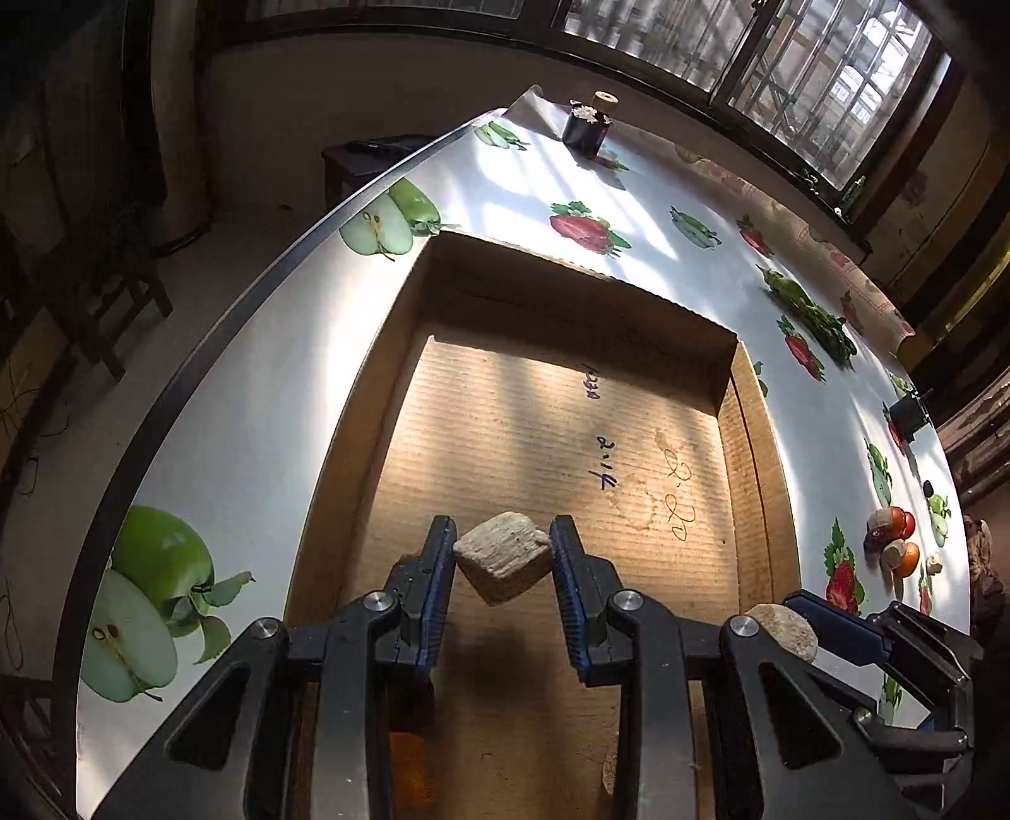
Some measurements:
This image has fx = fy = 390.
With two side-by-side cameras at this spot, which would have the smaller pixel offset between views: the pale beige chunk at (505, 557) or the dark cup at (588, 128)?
the dark cup
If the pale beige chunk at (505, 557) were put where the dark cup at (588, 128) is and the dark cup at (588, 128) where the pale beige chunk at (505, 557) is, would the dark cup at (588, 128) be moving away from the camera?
no
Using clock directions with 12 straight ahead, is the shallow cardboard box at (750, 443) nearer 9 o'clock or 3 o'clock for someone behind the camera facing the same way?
3 o'clock
